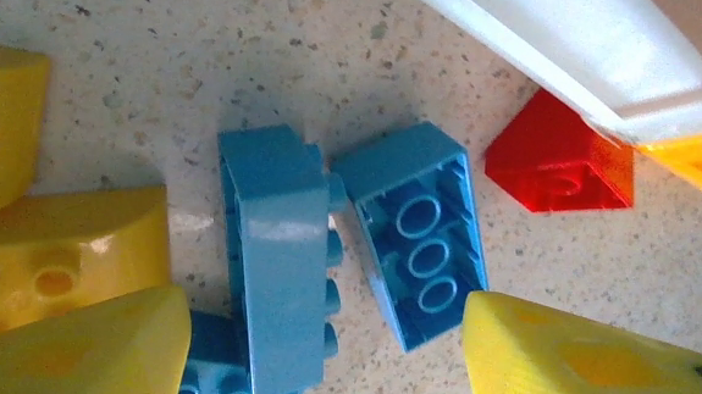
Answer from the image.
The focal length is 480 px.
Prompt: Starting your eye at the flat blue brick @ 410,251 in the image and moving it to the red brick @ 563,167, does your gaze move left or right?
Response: right

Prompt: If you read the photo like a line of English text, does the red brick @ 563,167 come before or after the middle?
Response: after

